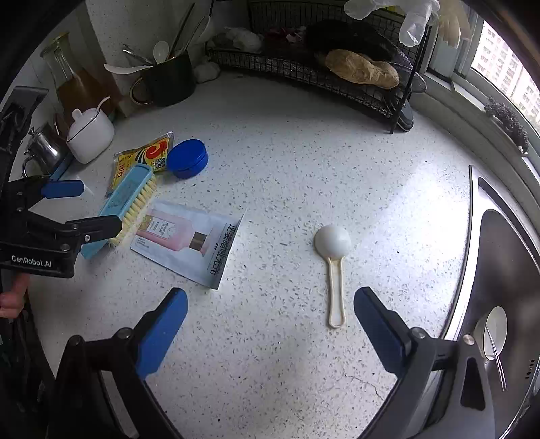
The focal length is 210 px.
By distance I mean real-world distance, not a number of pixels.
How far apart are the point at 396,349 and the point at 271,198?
0.515ft

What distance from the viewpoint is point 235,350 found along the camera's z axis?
13.3 cm

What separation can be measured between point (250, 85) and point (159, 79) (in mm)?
161

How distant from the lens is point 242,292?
0.152 m

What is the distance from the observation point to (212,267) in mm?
161

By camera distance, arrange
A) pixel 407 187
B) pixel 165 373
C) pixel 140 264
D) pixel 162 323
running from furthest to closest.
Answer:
pixel 407 187 > pixel 140 264 > pixel 165 373 > pixel 162 323

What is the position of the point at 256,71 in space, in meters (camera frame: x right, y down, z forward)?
(-0.031, -0.322, 0.325)

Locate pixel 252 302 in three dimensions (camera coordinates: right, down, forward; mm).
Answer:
(-14, 55, 148)

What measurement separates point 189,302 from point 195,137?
201 millimetres

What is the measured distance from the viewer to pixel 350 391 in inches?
4.42

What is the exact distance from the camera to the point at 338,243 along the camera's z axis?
15.6 centimetres

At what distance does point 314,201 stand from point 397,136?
0.180m

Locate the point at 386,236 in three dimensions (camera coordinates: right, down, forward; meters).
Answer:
(0.105, 0.006, 0.167)

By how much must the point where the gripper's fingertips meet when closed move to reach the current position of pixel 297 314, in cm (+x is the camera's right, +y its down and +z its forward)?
(1.8, 2.6, 1.4)

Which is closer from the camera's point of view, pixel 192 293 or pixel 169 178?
pixel 192 293

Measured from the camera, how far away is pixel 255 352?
0.432 ft

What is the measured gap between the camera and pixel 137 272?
0.161 meters

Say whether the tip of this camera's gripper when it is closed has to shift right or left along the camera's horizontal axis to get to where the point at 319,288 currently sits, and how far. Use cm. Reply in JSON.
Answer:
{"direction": "right", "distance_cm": 3.6}

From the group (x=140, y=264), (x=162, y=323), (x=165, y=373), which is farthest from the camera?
(x=140, y=264)

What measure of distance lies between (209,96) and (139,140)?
13.9cm

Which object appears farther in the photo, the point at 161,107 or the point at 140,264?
the point at 161,107

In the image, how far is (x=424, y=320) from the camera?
0.427 ft

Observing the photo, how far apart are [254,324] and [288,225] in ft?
0.280

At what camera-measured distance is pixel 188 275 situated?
158mm

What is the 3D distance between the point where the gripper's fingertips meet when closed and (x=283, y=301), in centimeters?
2.7

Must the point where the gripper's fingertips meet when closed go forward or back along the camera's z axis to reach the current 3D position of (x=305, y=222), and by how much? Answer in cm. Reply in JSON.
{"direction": "forward", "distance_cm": 4.7}

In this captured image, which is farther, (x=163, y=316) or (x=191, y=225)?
(x=191, y=225)
